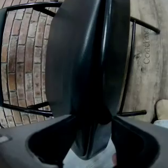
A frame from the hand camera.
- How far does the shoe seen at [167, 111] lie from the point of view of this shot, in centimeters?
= 26.4
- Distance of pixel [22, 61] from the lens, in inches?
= 19.1
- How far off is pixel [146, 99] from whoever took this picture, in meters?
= 0.361
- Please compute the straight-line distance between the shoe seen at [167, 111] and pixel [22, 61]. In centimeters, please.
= 86.9
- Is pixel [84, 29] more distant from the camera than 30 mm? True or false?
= True.
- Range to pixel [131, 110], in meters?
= 0.441
